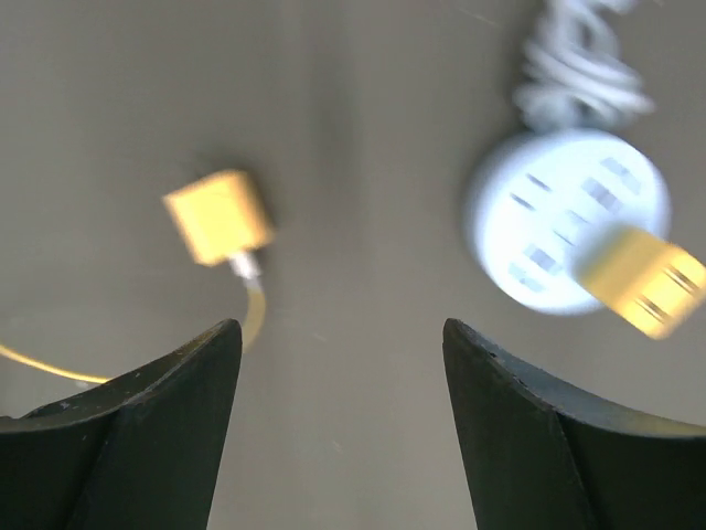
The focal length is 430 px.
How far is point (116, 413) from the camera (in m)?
0.072
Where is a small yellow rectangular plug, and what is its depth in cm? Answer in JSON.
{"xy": [218, 215], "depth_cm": 23.6}
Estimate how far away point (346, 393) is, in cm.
29.6
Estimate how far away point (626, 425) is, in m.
0.065
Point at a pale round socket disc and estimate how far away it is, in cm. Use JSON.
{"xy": [552, 210], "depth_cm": 23.1}
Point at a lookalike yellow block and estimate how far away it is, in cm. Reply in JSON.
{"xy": [643, 281], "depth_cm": 20.5}
